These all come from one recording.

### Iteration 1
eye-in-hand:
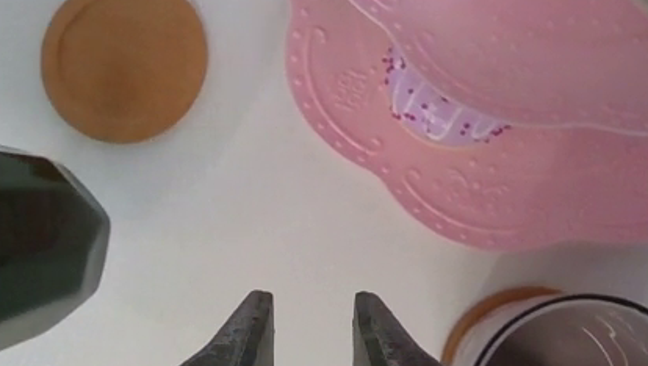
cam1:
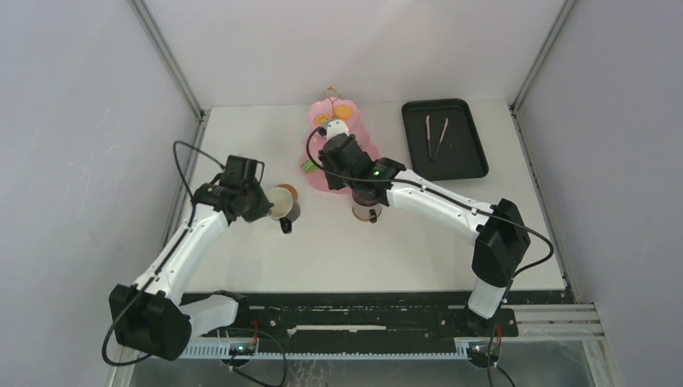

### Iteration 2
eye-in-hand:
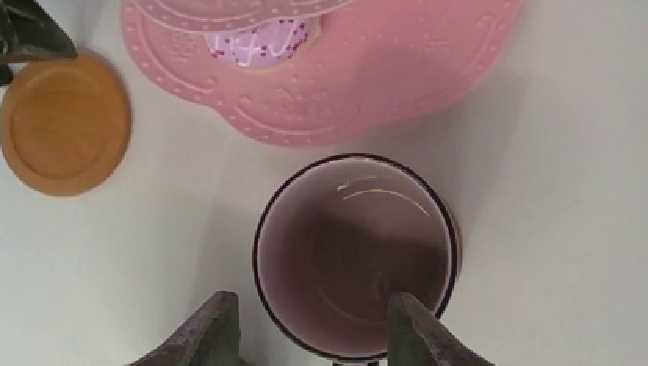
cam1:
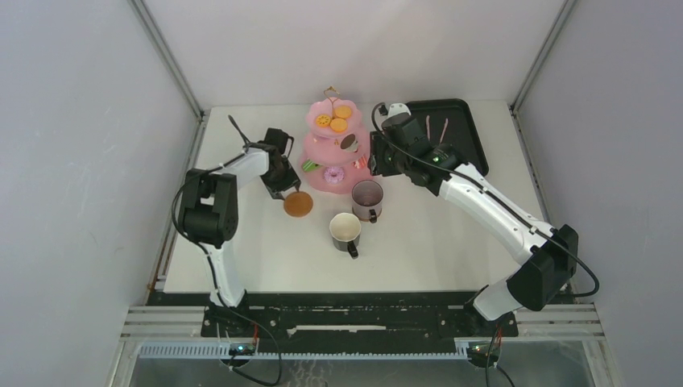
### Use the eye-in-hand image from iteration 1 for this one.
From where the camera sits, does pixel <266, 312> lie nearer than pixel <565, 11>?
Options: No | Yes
Yes

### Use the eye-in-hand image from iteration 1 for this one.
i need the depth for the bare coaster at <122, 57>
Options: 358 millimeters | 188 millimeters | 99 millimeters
358 millimeters

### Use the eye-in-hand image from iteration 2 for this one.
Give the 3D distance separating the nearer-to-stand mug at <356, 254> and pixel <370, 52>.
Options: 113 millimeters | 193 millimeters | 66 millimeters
113 millimeters

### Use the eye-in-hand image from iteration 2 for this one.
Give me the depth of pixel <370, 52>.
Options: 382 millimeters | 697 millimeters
382 millimeters

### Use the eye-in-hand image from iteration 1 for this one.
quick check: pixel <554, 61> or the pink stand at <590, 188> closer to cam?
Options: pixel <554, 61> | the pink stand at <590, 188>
pixel <554, 61>

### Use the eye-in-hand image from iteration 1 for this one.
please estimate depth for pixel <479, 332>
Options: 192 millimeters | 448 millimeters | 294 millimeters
294 millimeters

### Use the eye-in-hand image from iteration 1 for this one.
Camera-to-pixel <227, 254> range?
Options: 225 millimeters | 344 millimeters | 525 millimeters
344 millimeters

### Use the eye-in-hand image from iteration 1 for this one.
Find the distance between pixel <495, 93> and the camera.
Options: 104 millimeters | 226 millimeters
226 millimeters

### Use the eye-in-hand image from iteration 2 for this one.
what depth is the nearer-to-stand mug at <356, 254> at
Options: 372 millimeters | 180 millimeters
372 millimeters

